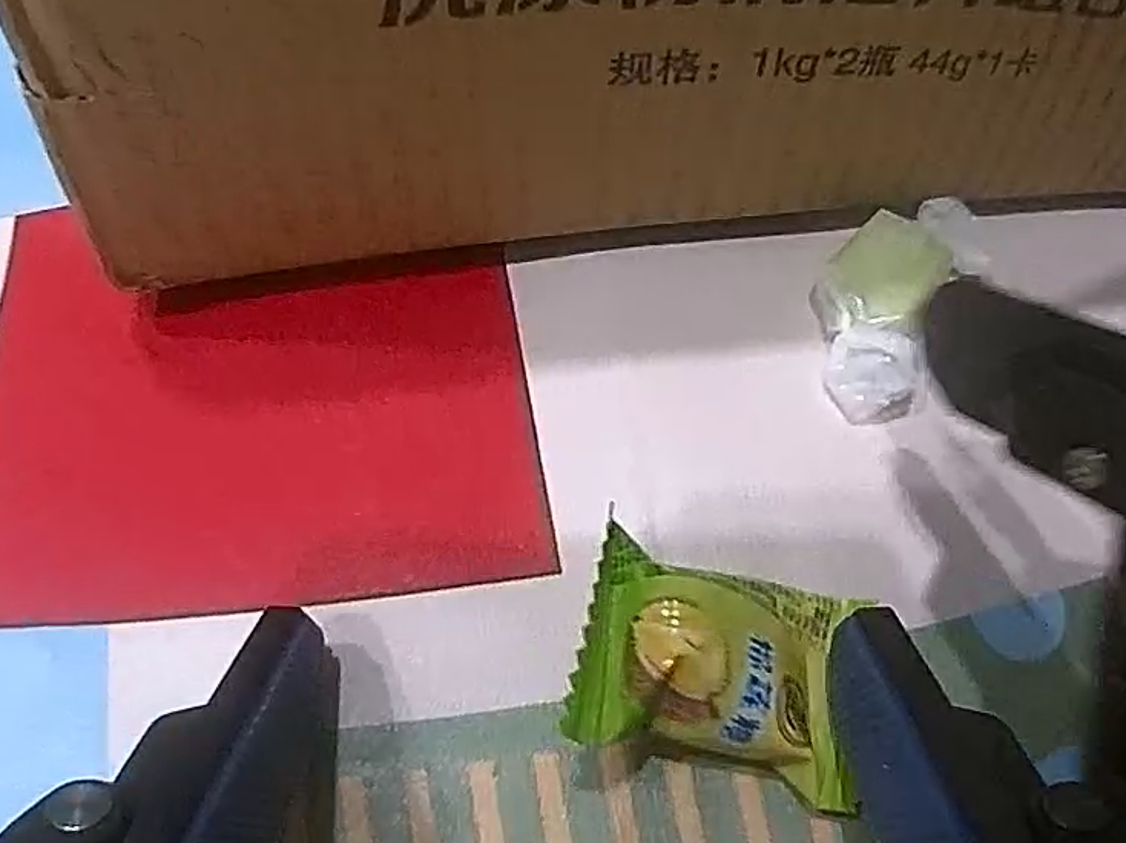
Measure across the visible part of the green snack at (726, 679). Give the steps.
Real size ≈ 2.2 cm
Edges: (707, 752), (754, 580)
Apparent size = √((754 - 707)² + (752 - 580)²) = 178 px
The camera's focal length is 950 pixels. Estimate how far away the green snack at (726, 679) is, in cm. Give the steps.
Distance from the camera = focal length × real size / apparent size = 950 × 2.2 / 178 = 11.7 cm
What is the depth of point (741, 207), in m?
0.157
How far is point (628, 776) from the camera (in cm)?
11.6
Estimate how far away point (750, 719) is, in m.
0.109
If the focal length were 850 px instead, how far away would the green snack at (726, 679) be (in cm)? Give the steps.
Distance from the camera = focal length × real size / apparent size = 850 × 2.2 / 178 = 10.5 cm
